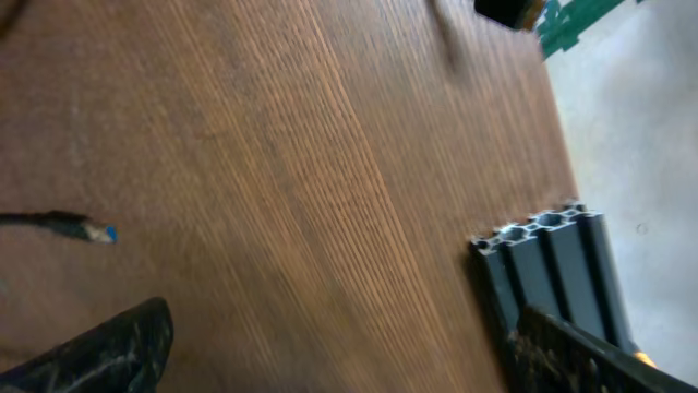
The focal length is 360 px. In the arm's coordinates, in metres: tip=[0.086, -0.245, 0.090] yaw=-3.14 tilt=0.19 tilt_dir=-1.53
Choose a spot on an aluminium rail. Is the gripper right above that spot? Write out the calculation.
Aluminium rail: pixel (544, 262)
Spot straight below the gripper: (348, 215)
Error right in the image ≈ 0.099 m
Error up in the image ≈ -0.017 m
Image right, in the arm's axes = (cos(yaw), sin(yaw)) = (cos(-3.14), sin(-3.14)) = (-1.000, -0.002)
Image up, in the arm's axes = (-sin(yaw), cos(yaw)) = (0.002, -1.000)
Move = error right * image right + error up * image up = 0.099 * (-1.000, -0.002) + (-0.017) * (0.002, -1.000) = (-0.099, 0.017) m
New position = tip + move = (0.086, -0.245) + (-0.099, 0.017) = (-0.013, -0.228) m
Distance to move = sqrt((-0.099)^2 + 0.017^2) = 0.100 m
Lined up (within 0.02 m)? 0.100 >= 0.02, so no
